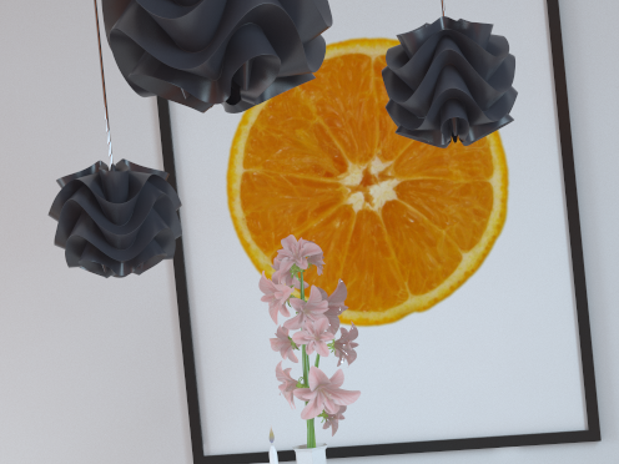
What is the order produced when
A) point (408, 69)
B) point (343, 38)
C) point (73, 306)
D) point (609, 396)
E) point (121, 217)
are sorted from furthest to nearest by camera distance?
point (73, 306), point (343, 38), point (609, 396), point (121, 217), point (408, 69)

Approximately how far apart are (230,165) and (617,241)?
2.49 feet

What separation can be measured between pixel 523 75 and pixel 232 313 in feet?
2.37

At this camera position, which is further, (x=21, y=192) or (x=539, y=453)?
(x=21, y=192)

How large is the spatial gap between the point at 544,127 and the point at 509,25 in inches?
7.9

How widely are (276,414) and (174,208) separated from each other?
0.76m

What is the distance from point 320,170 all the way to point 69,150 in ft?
1.77

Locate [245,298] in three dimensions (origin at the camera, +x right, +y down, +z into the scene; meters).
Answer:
(-0.13, 0.13, 2.18)

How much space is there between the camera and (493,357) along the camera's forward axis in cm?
204

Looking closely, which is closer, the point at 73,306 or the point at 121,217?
the point at 121,217

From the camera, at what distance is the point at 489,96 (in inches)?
52.8

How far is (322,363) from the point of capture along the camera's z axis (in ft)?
7.00

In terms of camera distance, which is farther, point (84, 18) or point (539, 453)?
point (84, 18)

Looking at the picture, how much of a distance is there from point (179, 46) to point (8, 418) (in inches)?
47.5

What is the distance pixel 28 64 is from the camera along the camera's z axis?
7.70 ft

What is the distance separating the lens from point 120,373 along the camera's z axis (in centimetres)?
227

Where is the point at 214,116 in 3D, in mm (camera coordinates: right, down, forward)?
(-186, -225, 2213)

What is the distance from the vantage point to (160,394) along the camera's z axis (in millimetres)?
2241

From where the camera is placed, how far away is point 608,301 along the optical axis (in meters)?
1.99

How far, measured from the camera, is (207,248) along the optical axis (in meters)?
2.21

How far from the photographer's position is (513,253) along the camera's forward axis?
2031 millimetres

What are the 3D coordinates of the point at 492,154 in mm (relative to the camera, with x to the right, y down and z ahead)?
(340, -145, 2049)

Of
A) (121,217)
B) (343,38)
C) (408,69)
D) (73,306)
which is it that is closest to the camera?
(408,69)
